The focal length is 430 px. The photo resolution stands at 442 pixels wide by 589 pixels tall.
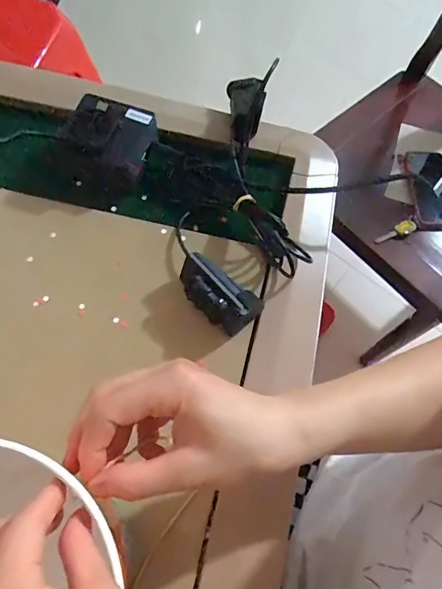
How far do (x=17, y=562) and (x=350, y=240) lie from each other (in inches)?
29.26

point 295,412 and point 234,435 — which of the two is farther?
point 295,412

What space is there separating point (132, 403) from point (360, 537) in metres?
0.26

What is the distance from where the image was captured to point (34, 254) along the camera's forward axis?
1.309 feet

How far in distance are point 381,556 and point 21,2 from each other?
3.168 feet

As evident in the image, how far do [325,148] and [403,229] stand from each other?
0.38 meters

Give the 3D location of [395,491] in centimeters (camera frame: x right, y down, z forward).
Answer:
(14.3, 16.2, 35.3)

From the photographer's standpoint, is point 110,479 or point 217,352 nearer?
point 110,479

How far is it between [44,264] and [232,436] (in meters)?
0.26

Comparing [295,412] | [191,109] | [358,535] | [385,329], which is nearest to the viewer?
[295,412]

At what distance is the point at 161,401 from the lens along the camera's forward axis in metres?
0.22

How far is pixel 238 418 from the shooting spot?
23.0 cm

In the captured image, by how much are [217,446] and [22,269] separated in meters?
0.27

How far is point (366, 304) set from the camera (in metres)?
1.22

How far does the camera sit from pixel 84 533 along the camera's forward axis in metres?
0.20

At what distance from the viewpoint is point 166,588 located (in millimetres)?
309

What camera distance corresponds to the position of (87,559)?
188 mm

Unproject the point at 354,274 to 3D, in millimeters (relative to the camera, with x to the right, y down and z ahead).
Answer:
(367, -57, 1188)

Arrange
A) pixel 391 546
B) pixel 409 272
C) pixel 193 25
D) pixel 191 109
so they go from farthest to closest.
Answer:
pixel 193 25 > pixel 409 272 > pixel 191 109 > pixel 391 546

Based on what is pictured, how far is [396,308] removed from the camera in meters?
1.19

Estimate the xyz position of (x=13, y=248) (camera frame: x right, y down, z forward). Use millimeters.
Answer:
(-191, -42, 398)

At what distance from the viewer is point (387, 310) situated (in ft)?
3.98

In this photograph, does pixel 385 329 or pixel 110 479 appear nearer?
pixel 110 479
